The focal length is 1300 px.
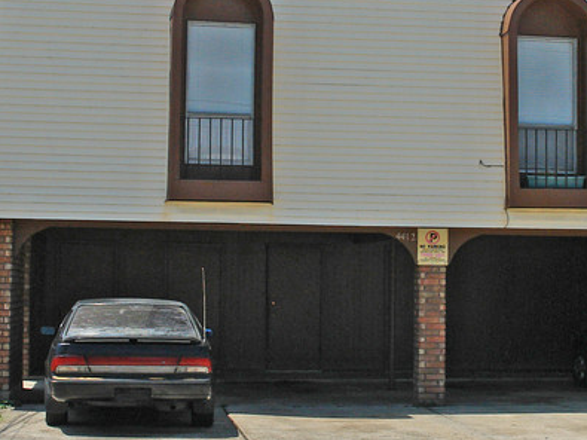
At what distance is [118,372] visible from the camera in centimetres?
1400

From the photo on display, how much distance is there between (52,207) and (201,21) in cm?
315

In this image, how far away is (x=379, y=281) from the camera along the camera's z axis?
22.0 metres

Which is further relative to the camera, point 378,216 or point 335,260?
point 335,260

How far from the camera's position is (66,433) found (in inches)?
557

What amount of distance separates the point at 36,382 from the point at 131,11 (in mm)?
5629

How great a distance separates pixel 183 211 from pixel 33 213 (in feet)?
6.06

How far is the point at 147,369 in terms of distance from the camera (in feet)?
45.9

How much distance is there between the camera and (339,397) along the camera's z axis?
61.1ft

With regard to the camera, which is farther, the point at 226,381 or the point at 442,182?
the point at 226,381

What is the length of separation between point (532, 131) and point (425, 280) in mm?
2619

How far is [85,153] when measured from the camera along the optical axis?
17.2m

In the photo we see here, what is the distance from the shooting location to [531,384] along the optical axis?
2080 centimetres

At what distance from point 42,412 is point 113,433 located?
7.58 ft

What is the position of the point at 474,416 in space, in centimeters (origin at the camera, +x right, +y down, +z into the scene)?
(228, 248, 1633)

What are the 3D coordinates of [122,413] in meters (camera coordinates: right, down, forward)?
(-1.99, 2.29, 15.86)

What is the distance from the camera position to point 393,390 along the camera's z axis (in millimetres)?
19972

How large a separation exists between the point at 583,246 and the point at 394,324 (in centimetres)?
372

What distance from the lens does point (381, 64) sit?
17.6m

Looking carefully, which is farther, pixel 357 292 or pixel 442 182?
pixel 357 292

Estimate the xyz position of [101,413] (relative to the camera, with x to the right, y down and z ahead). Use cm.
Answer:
(-223, 229, 1586)
